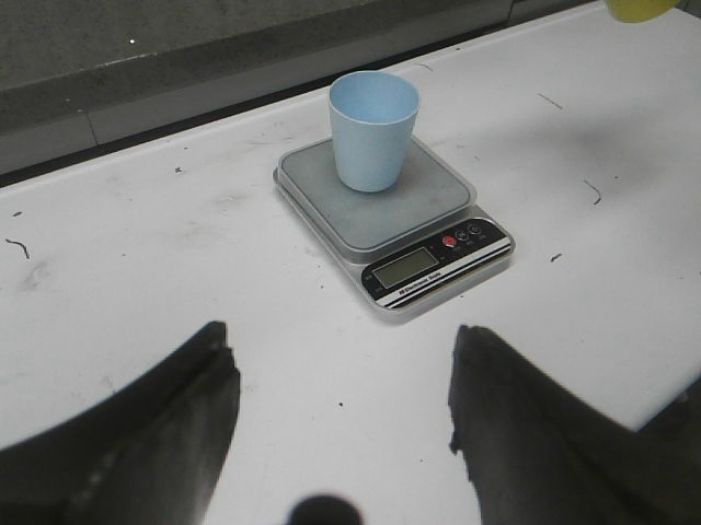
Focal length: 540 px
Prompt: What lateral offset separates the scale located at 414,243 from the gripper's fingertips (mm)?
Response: It's 59mm to the right.

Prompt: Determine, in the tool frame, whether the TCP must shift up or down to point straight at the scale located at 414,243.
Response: You'd move down.

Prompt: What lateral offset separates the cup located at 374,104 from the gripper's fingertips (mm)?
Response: It's 25mm to the right.

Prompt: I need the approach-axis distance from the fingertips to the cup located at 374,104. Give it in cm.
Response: About 37.8cm along the axis.

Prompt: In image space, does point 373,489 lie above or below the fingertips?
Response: In the image, point 373,489 is below the fingertips.

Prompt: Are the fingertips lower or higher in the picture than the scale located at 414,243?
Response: In the picture, the fingertips appear lower than the scale located at 414,243.

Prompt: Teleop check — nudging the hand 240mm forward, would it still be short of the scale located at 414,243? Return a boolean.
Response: true

